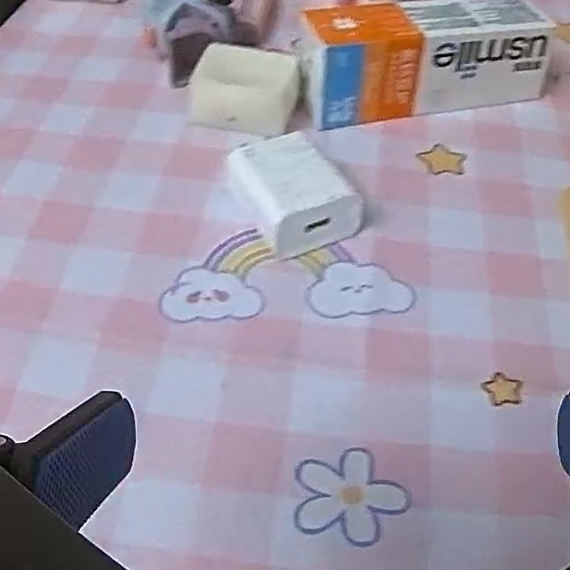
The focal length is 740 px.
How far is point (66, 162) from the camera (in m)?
0.36
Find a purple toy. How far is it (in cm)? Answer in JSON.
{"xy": [188, 20], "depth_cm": 40.3}
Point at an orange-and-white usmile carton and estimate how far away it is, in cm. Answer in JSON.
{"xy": [425, 57], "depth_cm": 38.6}
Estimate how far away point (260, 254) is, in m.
0.32
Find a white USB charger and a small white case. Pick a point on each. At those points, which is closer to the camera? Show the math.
White USB charger: at (291, 198), depth ≈ 31.3 cm
Small white case: at (246, 89), depth ≈ 36.8 cm
Depths: 31.3 < 36.8
Answer: white USB charger
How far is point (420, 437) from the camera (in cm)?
26.3
